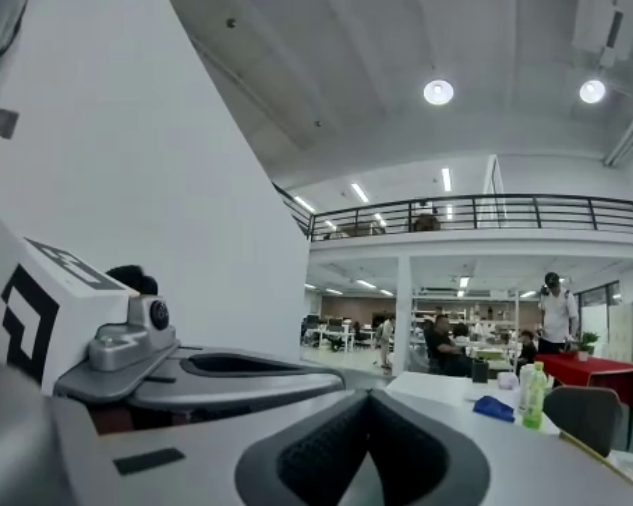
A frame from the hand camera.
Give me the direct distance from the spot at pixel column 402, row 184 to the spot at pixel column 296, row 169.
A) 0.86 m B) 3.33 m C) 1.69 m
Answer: B)
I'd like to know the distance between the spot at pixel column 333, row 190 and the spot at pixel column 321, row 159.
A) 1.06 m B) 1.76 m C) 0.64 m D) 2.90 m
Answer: B)
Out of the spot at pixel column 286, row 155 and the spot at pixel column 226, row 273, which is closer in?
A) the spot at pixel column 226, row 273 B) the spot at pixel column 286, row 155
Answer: A)
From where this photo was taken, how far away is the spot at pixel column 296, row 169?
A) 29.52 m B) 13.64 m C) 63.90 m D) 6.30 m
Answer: D)
